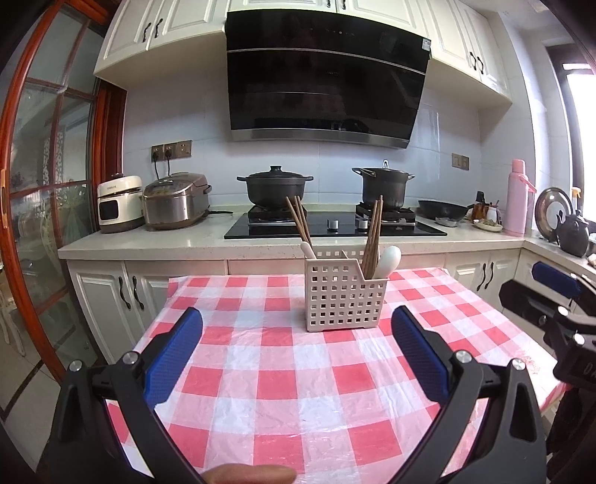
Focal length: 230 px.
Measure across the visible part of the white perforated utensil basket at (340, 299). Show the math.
Actual size ≈ 15.5 cm
Opposite edges: (345, 247), (347, 328)
Apparent size = √((347 − 345)² + (328 − 247)²) = 81 px
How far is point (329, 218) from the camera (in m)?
0.953
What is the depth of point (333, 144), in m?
1.114
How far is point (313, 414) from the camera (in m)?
0.237
